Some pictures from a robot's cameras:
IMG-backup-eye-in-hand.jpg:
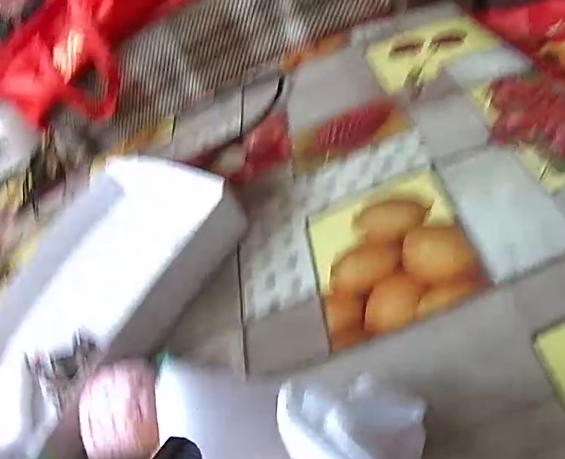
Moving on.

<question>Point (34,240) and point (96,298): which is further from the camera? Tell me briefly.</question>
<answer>Point (34,240), by depth.</answer>
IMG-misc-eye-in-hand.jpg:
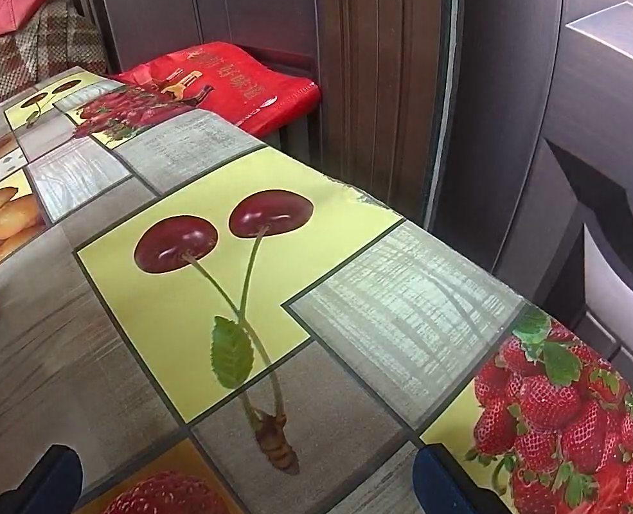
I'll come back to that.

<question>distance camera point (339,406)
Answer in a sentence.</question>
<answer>I'd say 11.8 cm.</answer>
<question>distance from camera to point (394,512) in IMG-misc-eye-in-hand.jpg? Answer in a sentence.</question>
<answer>The camera is 9.4 cm from point (394,512) in IMG-misc-eye-in-hand.jpg.</answer>
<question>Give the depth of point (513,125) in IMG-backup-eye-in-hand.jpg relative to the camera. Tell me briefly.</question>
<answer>Looks like 30.6 cm.</answer>
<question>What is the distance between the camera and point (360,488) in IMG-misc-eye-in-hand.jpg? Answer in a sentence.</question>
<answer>I'd say 9.9 cm.</answer>
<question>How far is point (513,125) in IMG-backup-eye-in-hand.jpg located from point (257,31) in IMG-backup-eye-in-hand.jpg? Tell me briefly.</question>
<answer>About 47.9 cm apart.</answer>
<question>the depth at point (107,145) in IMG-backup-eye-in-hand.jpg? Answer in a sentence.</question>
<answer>Point (107,145) in IMG-backup-eye-in-hand.jpg sits about 79.8 cm away.</answer>
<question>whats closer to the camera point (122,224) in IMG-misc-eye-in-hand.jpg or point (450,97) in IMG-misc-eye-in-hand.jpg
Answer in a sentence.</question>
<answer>Point (122,224) in IMG-misc-eye-in-hand.jpg is in front.</answer>
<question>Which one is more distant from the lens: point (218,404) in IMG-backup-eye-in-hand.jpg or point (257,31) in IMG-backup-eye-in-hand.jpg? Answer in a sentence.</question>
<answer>Point (257,31) in IMG-backup-eye-in-hand.jpg, it's more distant.</answer>
